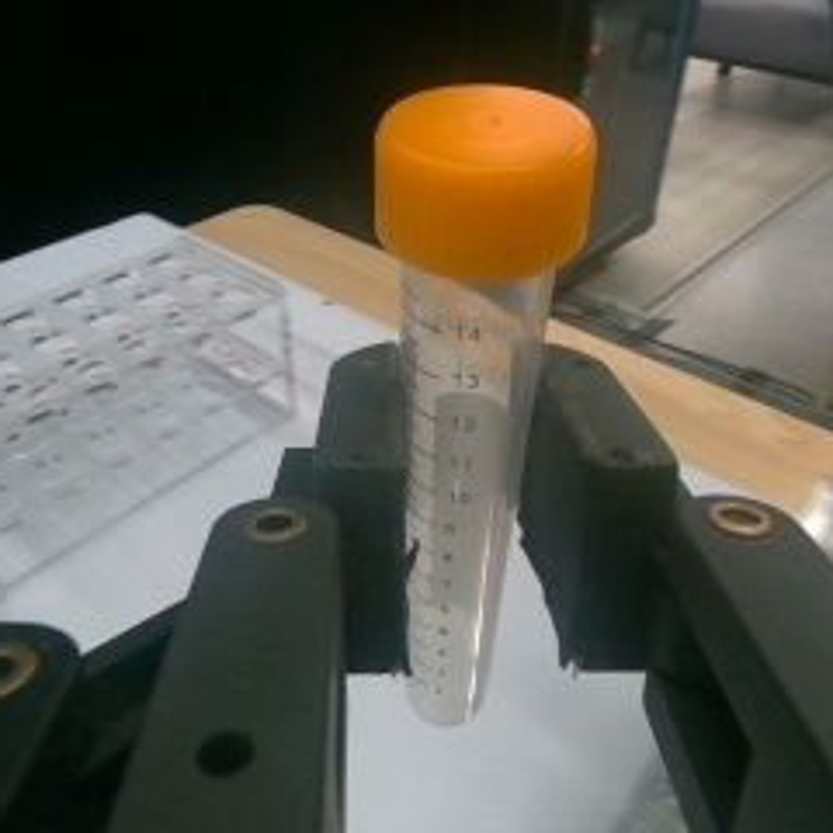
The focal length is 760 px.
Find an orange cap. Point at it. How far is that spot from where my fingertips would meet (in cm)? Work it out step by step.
Where the fingertips would meet: at (468, 460), depth ≈ 11.2 cm
Orange cap: at (484, 147), depth ≈ 6.0 cm
Forward = object depth − fingertip depth = 6.0 − 11.2 = -5.2 cm
Right of the fingertips ≈ -0.3 cm
Down from the fingertips ≈ -2.8 cm
Total distance = √(forward² + right² + down²) = √((-5.2)² + (-0.3)² + (-2.8)²) = 5.9 cm
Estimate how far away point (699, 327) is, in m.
1.776
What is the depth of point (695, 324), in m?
1.785
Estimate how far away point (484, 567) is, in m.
0.099
